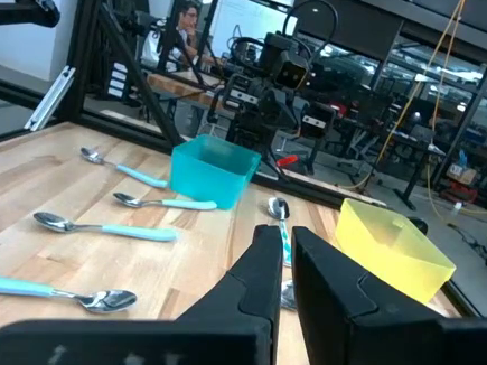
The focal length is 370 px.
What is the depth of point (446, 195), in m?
4.826
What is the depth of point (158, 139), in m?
0.759
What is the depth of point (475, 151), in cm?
462.8
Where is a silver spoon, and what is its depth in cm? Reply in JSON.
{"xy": [110, 301], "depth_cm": 31.2}
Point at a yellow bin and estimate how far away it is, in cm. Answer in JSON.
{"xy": [399, 263], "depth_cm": 48.4}
